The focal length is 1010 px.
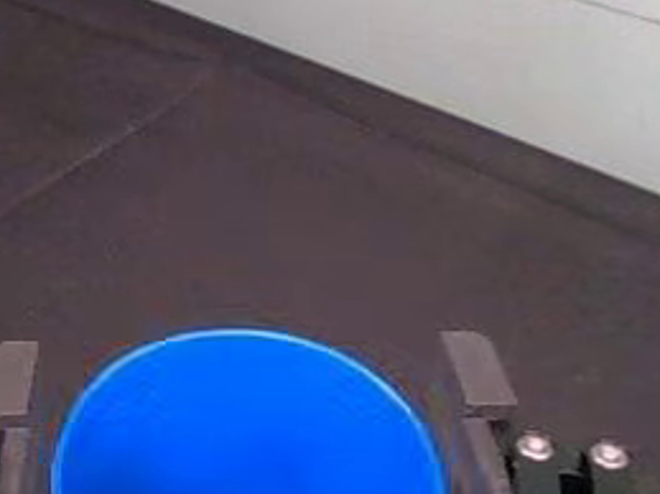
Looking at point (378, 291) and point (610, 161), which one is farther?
point (610, 161)

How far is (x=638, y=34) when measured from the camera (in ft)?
2.188

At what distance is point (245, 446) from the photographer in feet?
0.675

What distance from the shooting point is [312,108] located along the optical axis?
453mm

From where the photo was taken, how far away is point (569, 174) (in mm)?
428

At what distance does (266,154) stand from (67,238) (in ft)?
0.315

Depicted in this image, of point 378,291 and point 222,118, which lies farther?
point 222,118

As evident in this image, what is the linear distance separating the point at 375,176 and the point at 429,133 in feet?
0.134

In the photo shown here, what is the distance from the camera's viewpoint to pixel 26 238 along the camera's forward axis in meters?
0.365

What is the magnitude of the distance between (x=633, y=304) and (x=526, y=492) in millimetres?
223

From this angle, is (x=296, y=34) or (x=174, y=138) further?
(x=296, y=34)

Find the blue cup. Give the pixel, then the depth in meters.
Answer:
(248, 462), 0.208 meters

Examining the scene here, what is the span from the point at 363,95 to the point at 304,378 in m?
0.286

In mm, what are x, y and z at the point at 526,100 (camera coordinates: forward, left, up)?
(737, -137, 106)

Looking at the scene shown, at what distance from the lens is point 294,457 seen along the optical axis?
20.5 cm

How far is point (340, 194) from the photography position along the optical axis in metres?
0.406

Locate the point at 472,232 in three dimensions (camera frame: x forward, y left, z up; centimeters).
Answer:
(39.4, -5.3, 0.6)

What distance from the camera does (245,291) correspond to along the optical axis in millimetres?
356
